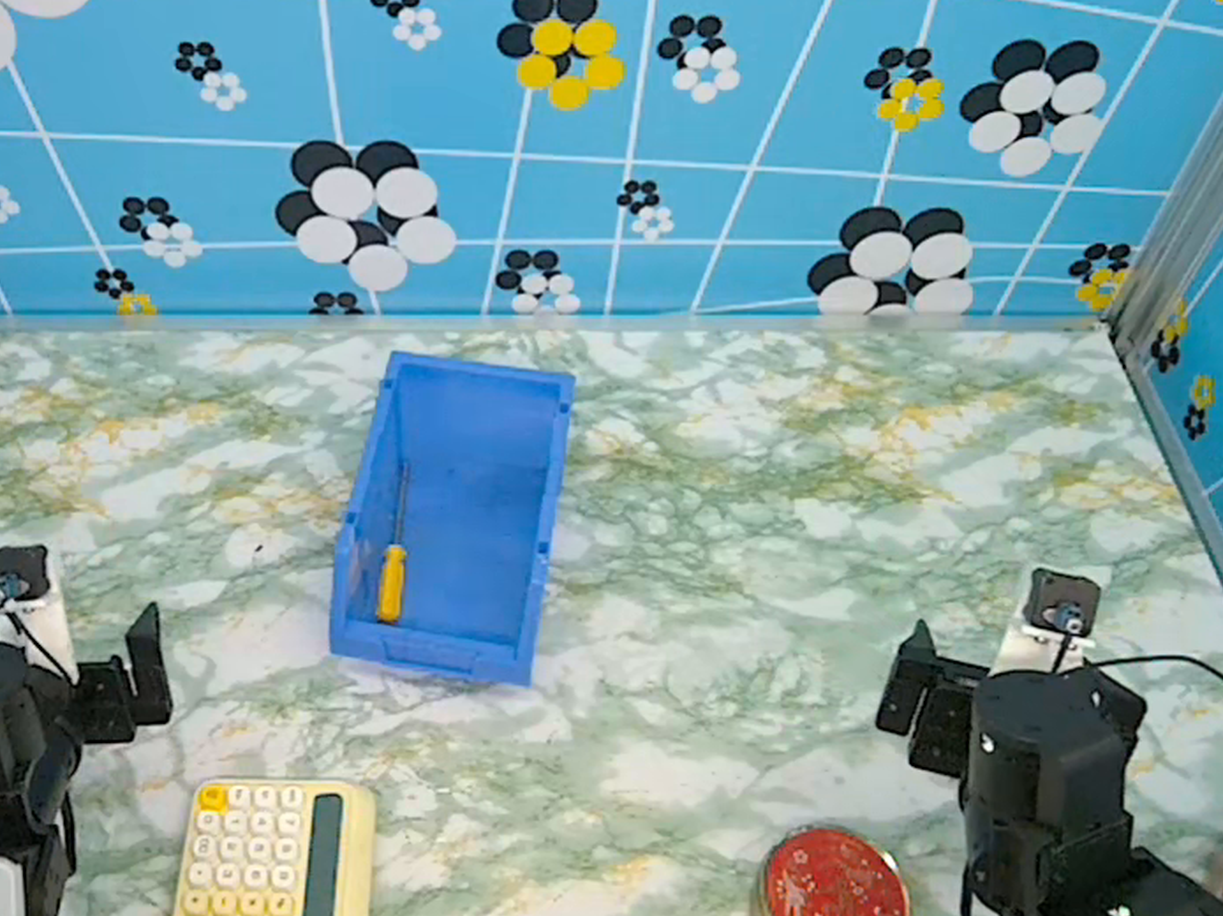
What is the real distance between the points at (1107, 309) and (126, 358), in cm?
93.6
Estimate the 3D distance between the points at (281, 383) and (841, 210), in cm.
53.7
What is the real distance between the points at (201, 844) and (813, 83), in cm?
76.6
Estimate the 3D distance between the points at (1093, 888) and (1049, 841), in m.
0.049
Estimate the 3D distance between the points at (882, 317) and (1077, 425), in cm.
20.5
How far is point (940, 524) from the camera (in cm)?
108.5
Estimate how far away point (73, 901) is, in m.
0.888
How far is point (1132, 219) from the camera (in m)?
1.169
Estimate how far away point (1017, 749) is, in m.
0.628
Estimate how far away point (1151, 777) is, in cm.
93.8
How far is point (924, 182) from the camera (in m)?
1.120
